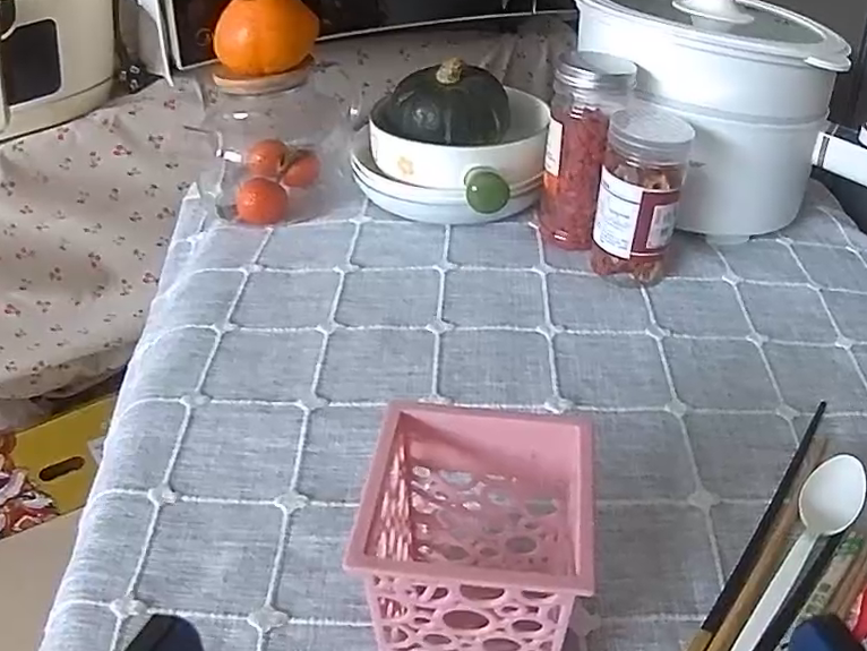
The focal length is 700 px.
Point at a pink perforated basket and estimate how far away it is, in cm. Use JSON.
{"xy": [469, 544], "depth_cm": 30.1}
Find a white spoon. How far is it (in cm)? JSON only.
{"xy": [834, 493], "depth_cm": 33.9}
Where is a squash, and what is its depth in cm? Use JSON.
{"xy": [456, 104], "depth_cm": 48.6}
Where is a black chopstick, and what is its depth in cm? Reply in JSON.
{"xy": [739, 574], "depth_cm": 31.2}
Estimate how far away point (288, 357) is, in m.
0.416
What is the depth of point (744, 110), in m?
0.438
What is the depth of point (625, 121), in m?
0.419
